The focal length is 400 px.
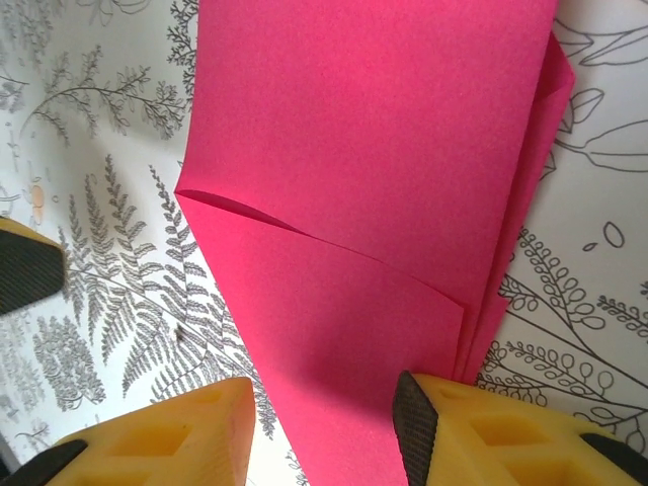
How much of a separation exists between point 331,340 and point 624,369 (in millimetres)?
60

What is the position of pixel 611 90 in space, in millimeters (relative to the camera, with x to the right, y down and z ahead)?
(47, -25, 65)

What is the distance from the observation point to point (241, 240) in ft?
0.372

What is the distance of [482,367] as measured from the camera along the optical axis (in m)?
0.083

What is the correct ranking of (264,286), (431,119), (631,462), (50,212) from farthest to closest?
(50,212) → (264,286) → (431,119) → (631,462)

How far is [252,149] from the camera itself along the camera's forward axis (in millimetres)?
106

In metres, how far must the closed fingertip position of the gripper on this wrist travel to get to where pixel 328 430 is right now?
0.021

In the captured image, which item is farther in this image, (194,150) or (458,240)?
(194,150)

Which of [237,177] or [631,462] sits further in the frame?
[237,177]

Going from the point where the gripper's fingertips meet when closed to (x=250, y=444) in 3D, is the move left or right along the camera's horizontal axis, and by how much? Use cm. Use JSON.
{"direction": "left", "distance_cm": 1.9}

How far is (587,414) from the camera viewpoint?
73mm

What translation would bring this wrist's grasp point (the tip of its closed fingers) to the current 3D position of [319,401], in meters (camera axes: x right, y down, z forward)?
(-0.003, 0.007, 0.013)

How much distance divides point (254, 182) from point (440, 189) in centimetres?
5.2

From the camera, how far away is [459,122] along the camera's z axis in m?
0.076

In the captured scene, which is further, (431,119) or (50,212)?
(50,212)

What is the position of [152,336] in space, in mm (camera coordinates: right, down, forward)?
(-67, 36, 152)

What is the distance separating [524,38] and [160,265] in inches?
5.06

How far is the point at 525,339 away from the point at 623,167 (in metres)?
0.035

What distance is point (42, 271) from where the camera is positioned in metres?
0.128

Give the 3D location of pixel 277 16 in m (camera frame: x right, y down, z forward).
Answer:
(-0.012, -0.055, 0.096)

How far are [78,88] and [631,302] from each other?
0.634 ft

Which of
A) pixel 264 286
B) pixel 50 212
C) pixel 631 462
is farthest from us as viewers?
pixel 50 212

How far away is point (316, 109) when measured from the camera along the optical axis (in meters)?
0.093

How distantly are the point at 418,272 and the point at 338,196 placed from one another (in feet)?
0.084

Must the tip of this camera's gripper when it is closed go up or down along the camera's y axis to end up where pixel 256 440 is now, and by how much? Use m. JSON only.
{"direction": "down", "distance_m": 0.028}

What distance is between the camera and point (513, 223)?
7.4 cm

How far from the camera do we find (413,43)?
0.257 ft
